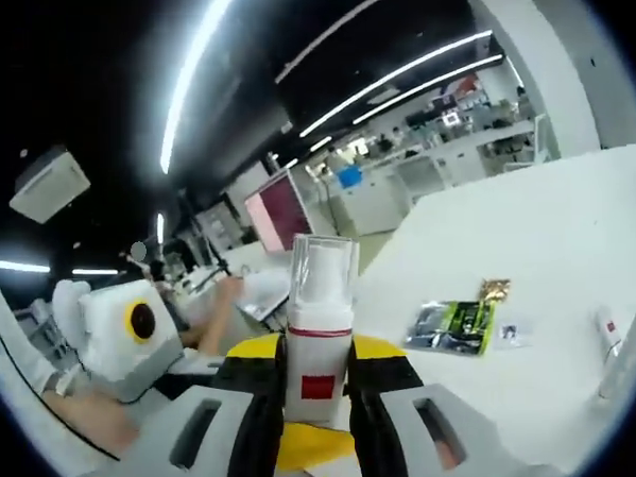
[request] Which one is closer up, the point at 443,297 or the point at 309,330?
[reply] the point at 309,330
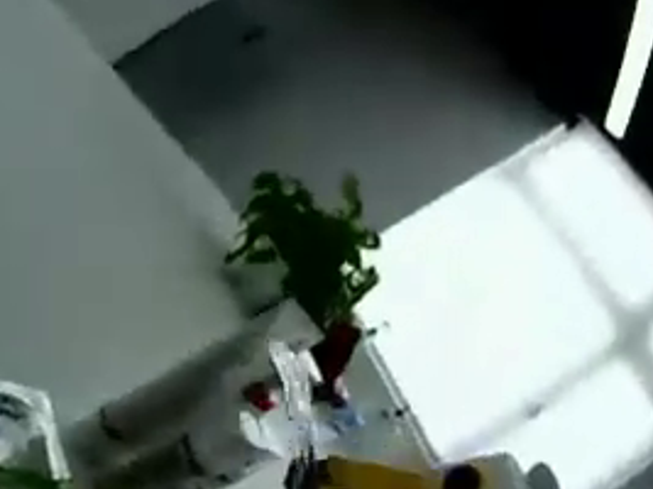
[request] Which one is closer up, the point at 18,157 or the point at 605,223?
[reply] the point at 18,157
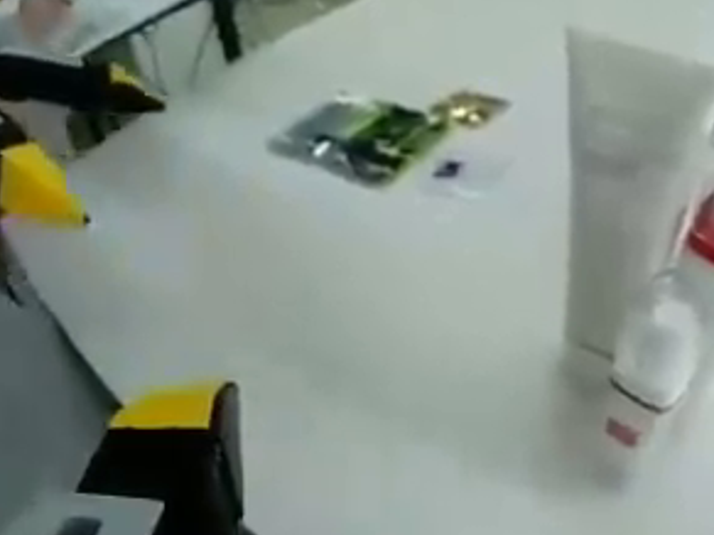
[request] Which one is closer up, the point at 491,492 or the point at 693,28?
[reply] the point at 491,492
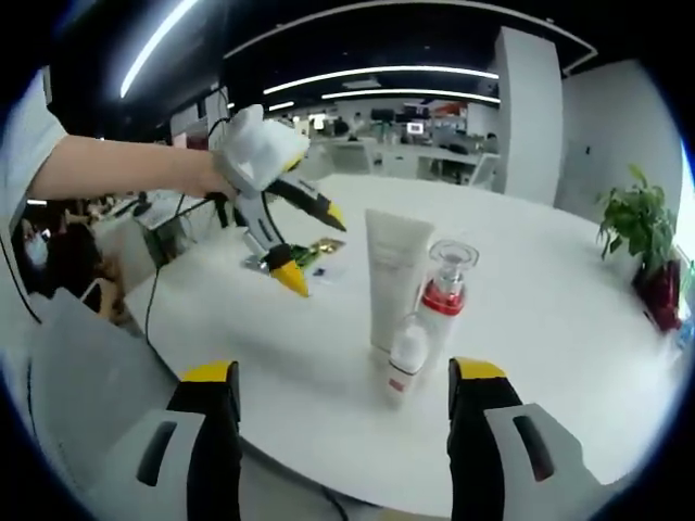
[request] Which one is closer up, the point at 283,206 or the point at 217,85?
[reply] the point at 217,85
